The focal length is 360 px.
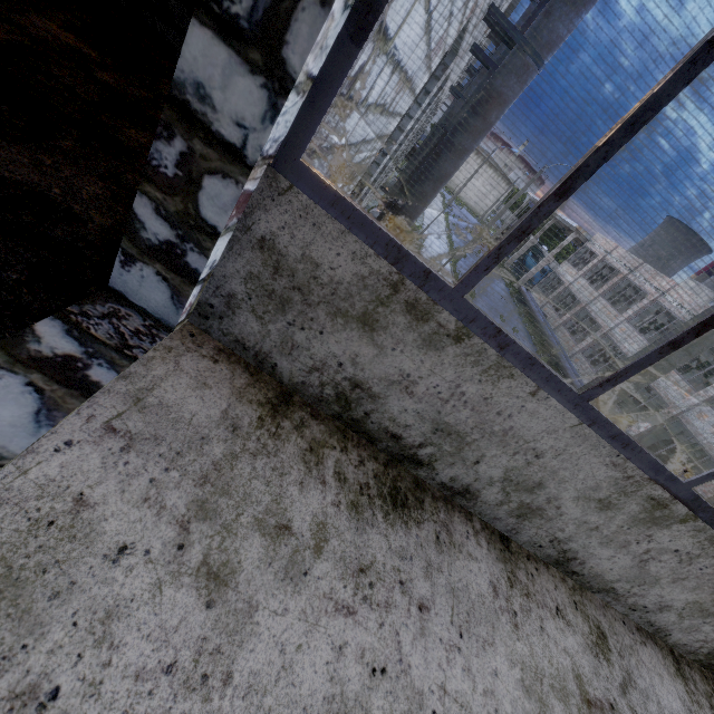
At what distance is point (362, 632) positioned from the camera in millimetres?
1211

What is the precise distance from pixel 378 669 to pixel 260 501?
2.18 feet

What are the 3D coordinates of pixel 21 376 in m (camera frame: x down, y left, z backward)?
(0.06, 1.00, -1.07)

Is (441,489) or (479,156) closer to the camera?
(441,489)

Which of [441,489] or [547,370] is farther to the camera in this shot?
[441,489]

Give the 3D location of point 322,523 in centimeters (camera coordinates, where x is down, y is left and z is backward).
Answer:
(65, 13, -138)

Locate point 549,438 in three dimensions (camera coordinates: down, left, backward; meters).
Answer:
(0.37, -0.87, -1.62)

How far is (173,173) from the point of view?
1.16 metres

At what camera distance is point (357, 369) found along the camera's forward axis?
1.60 metres

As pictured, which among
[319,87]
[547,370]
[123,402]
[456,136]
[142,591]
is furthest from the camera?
[456,136]

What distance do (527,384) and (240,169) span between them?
134 cm

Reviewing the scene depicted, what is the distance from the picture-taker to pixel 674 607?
2.14m

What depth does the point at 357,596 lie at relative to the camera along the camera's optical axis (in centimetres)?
128

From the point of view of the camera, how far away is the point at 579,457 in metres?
1.65

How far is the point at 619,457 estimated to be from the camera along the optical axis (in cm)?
161

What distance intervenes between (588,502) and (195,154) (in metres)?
2.26

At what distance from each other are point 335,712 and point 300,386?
1.13 meters

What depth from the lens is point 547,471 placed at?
1.73m

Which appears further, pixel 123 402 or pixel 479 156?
pixel 479 156

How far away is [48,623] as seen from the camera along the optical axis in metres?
0.80

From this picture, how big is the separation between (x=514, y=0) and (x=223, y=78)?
20487 millimetres

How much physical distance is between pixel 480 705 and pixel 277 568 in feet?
3.03

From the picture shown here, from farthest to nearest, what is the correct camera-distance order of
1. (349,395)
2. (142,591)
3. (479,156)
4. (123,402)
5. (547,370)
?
(479,156)
(349,395)
(547,370)
(123,402)
(142,591)
